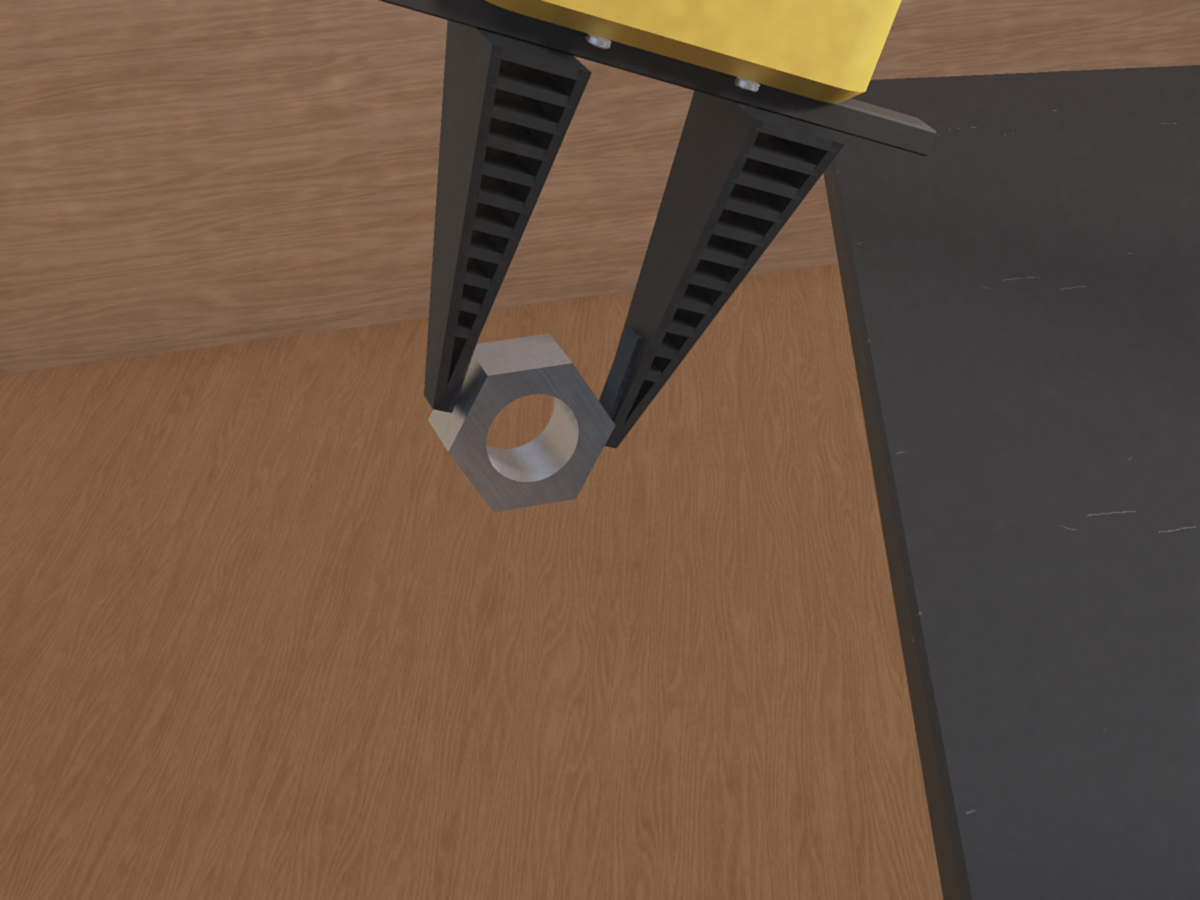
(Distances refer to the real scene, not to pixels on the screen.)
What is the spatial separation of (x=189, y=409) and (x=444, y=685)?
75.4 cm

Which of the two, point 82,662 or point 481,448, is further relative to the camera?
point 82,662

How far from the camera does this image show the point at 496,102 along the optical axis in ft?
1.626

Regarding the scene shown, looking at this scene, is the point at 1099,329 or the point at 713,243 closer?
the point at 713,243

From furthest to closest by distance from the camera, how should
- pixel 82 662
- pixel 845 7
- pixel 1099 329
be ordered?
pixel 82 662 → pixel 1099 329 → pixel 845 7

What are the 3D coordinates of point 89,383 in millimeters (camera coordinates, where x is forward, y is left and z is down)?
(2800, 569, -74)

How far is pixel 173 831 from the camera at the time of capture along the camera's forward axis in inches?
73.37

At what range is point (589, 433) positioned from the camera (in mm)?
535

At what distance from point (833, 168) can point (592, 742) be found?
100.0 centimetres

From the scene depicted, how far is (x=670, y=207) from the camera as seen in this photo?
53.6 cm

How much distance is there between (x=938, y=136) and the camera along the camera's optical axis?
1054 mm

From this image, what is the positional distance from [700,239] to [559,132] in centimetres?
4.1

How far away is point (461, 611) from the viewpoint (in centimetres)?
219.2

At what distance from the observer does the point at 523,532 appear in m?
2.345

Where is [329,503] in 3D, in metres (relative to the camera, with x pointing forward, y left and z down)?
(2.437, 0.262, 0.052)

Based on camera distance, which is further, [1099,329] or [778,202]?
[1099,329]

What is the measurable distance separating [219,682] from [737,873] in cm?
53.5

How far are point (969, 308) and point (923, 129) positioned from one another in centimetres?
31.7

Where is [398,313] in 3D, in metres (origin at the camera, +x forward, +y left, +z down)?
(2.938, 0.236, -0.160)

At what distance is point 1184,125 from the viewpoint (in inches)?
41.29

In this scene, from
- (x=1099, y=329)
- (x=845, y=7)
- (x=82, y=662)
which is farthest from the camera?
(x=82, y=662)

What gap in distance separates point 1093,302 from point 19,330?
2153 mm

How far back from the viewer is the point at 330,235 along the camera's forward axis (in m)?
2.885
